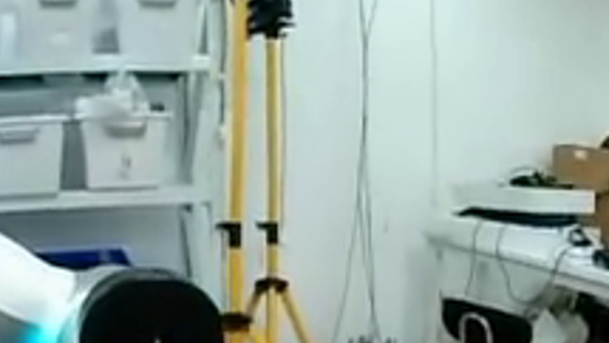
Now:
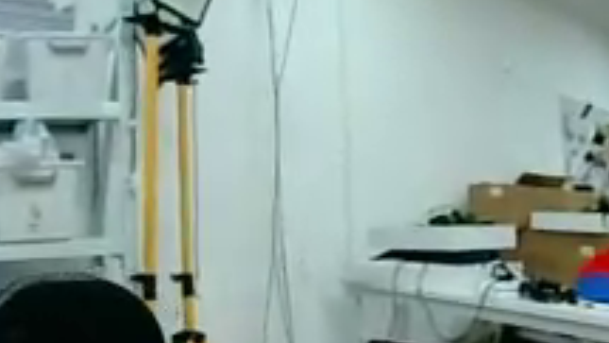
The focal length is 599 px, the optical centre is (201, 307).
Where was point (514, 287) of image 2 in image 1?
[588, 254]
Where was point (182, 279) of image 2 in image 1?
[267, 227]
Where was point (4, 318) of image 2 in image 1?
[104, 305]
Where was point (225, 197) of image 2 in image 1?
[312, 146]
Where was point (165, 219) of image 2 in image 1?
[252, 169]
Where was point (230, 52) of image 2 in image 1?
[319, 3]
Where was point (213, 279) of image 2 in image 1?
[298, 228]
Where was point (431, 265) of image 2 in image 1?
[511, 225]
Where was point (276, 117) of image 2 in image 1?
[364, 70]
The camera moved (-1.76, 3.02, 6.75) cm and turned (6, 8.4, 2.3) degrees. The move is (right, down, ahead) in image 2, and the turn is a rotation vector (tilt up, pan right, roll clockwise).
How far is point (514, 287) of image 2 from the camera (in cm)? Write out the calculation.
Same point in image 1: (588, 254)
Lens distortion: too large to triangulate
Estimated depth ≈ 179.2 cm
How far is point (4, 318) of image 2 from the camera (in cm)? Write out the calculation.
Same point in image 1: (104, 305)
Lens distortion: too large to triangulate
Estimated depth ≈ 17.8 cm
